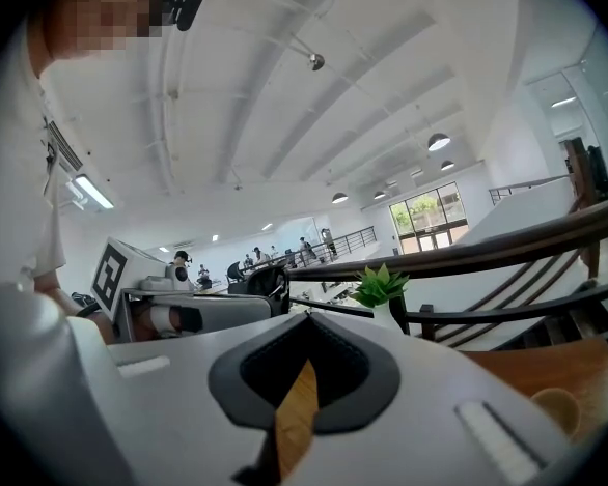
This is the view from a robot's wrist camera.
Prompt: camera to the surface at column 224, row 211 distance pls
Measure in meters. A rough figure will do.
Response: I'd estimate 4.8 meters.

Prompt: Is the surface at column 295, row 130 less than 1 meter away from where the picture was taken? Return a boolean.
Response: False

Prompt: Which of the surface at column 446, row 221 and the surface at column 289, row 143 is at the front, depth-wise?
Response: The surface at column 289, row 143 is nearer the lens.

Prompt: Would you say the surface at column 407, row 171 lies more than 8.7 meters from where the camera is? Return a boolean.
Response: False

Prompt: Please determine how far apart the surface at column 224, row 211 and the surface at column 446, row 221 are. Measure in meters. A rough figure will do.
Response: roughly 8.6 meters

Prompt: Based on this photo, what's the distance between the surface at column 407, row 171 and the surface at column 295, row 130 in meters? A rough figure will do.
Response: The distance is about 4.8 meters.

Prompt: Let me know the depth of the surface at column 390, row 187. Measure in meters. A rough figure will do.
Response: Depth: 5.9 meters.

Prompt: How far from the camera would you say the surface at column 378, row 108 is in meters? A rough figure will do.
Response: Approximately 2.9 meters.

